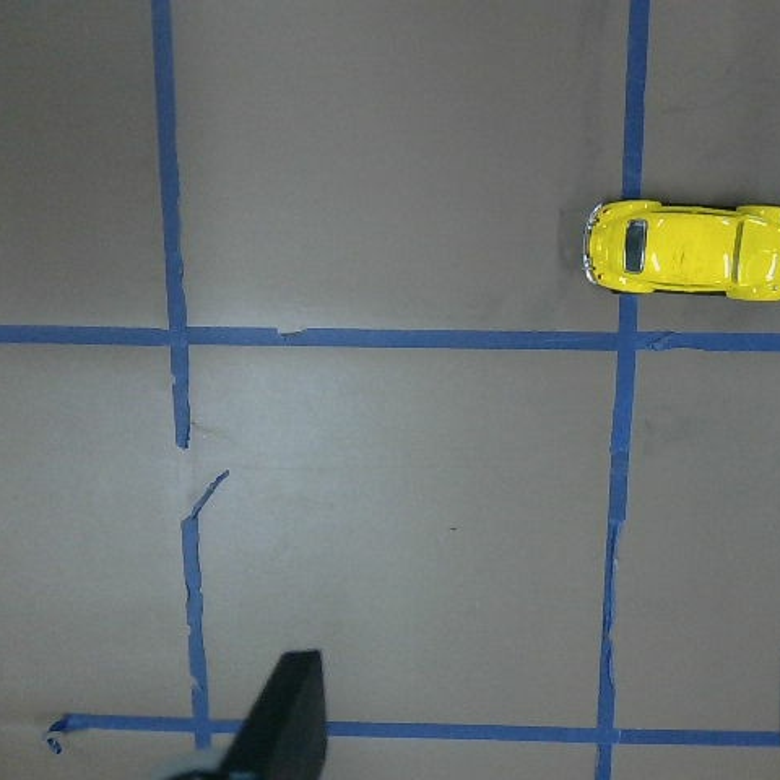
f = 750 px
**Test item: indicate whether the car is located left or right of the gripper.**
Right

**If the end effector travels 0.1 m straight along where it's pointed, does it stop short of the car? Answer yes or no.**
Yes

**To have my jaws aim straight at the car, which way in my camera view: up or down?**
Up

